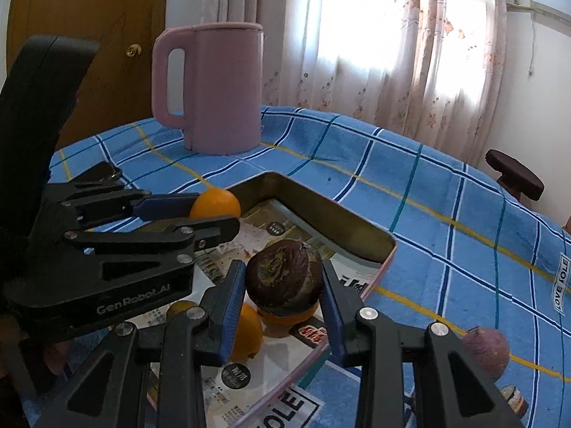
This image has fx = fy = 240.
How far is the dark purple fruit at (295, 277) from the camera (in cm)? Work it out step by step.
Physical span ≈ 3.6 cm
Endpoints: (251, 301), (321, 264)
Apparent span = sqrt((321 - 251)^2 + (301 - 264)^2) = 79 px
Distance from the camera = focal length * physical span / apparent span = 240 * 3.6 / 79 = 10.9 cm
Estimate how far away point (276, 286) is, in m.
0.101
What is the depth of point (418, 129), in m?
1.322
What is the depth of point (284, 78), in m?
0.914
